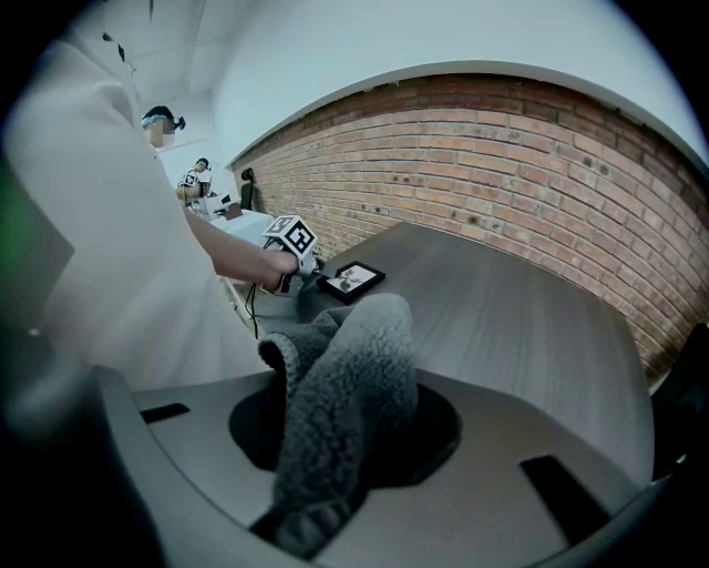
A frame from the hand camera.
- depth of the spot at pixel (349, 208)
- ~1102 mm.
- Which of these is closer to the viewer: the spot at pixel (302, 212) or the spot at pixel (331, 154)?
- The spot at pixel (331, 154).
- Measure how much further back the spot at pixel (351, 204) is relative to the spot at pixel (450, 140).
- ~558 mm.
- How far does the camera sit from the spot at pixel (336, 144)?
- ~905 mm.
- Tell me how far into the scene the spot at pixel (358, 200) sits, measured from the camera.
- ~1018 mm.
